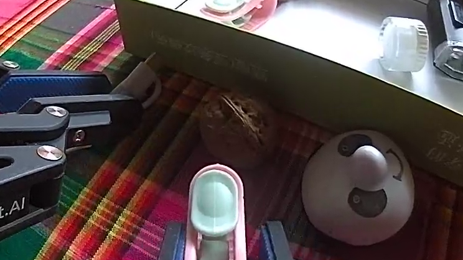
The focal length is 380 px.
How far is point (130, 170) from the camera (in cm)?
15.0
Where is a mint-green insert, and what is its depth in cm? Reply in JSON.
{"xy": [215, 249], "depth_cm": 10.9}
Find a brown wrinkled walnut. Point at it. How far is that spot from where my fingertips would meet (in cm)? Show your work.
Where the fingertips would meet: at (222, 243), depth ≈ 12.9 cm
Brown wrinkled walnut: at (239, 122), depth ≈ 13.4 cm
Forward = object depth - fingertip depth = 13.4 - 12.9 = 0.5 cm
Right of the fingertips ≈ 0.6 cm
Down from the fingertips ≈ -4.2 cm
Straight-line distance = √(forward² + right² + down²) = √(0.5² + 0.6² + (-4.2)²) = 4.3 cm
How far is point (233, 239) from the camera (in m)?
0.110
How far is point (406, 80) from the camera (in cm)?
17.7
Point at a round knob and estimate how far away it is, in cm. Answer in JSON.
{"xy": [357, 190], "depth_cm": 12.0}
